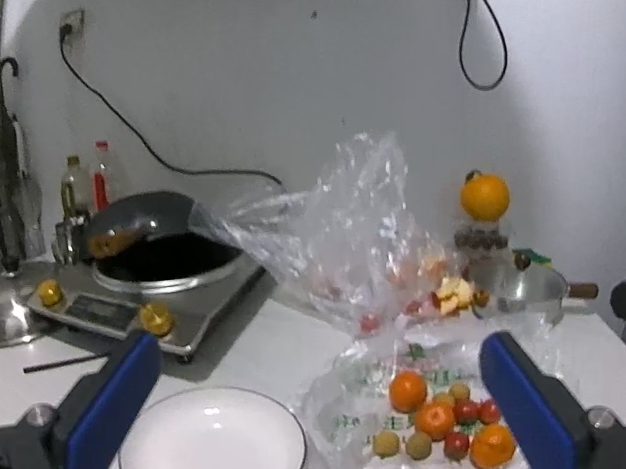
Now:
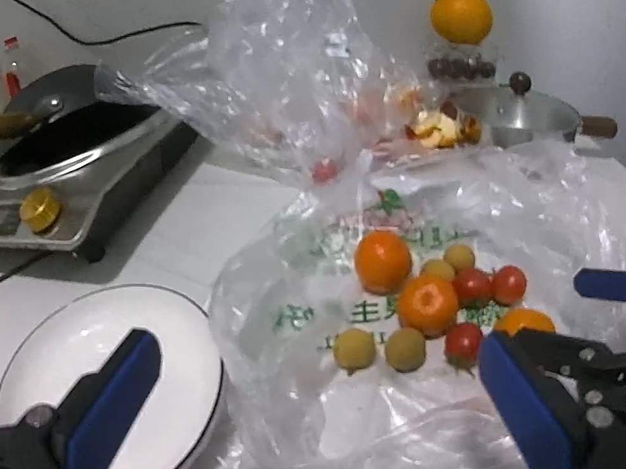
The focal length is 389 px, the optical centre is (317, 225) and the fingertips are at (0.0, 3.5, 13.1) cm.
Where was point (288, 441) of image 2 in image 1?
out of view
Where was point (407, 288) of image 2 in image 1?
[423, 409]
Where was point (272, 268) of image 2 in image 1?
[336, 389]
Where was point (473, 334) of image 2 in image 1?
[463, 440]
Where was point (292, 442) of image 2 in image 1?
out of view
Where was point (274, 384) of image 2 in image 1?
[342, 455]
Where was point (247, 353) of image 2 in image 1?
[327, 436]
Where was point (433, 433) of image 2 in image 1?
out of view
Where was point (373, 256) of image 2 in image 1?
[401, 388]
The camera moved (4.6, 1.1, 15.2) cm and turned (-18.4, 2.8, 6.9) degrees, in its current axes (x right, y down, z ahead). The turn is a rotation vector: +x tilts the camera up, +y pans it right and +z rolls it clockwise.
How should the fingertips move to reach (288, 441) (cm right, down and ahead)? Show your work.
Match in image 1: out of view, so can't triangulate
Depth ≈ 17.4 cm
Right of the camera ≈ -1.4 cm
Down from the camera ≈ 10.9 cm
Offset = (right, down, depth) − fingertips = (-1.4, 10.9, 17.4) − (0.0, 3.5, 13.1) = (-1.4, 7.4, 4.3) cm
Would closing now pinch that exact spot? no
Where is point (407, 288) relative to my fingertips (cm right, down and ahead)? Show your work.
Match in image 1: (423, 409)
Lens distortion: too large to triangulate
Depth ≈ 24.8 cm
Right of the camera ≈ 6.0 cm
Down from the camera ≈ 4.1 cm
Offset = (right, down, depth) − fingertips = (6.0, 4.1, 24.8) − (0.0, 3.5, 13.1) = (6.0, 0.6, 11.7) cm
Would closing now pinch that exact spot? no
